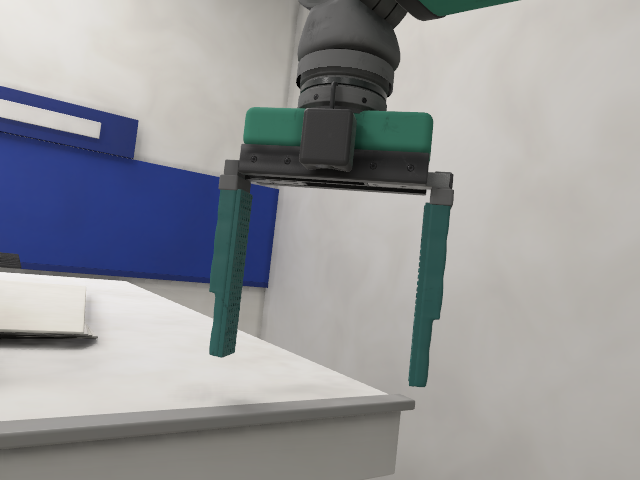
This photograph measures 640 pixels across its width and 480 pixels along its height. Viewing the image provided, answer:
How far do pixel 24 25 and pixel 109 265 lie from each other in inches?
46.11

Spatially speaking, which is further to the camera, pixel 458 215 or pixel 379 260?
pixel 379 260

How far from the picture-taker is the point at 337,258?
228.1 cm

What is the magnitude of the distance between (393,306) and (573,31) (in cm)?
111.7

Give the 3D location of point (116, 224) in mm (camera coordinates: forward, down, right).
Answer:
(2387, -78, -1022)

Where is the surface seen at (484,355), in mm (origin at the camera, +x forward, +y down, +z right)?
(1529, 372, 529)

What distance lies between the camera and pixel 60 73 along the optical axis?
226.8 cm

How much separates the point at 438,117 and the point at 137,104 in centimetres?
155.2

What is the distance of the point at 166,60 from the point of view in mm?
2536

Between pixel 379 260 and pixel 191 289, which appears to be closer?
pixel 379 260

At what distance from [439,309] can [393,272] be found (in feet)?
5.414

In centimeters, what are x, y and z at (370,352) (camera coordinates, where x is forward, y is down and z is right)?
(199.6, 47.3, 21.2)

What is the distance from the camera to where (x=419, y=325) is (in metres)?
0.307

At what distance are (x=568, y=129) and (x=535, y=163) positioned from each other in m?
0.131

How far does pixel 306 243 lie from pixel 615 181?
5.083ft

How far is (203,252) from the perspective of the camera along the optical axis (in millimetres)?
2632

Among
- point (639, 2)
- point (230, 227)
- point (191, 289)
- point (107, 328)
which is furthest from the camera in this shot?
point (191, 289)

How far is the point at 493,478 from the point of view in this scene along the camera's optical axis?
1.448 m

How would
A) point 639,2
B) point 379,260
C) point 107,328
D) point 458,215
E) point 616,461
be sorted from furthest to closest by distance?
1. point 379,260
2. point 458,215
3. point 639,2
4. point 616,461
5. point 107,328

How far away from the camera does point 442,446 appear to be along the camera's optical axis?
1.624m

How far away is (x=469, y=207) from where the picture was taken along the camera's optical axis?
165.3 centimetres

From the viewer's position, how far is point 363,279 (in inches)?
82.49

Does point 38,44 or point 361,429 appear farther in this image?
point 38,44
